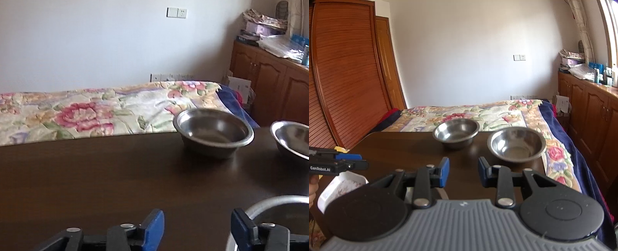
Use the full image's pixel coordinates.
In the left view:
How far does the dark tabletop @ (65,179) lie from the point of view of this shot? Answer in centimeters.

31.4 centimetres

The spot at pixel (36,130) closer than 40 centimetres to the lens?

No

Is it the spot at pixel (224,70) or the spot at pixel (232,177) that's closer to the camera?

The spot at pixel (232,177)

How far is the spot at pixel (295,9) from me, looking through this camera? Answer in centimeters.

161.4 centimetres

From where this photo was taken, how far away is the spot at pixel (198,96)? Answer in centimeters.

129.0 centimetres

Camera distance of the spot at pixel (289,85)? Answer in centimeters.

146.1 centimetres

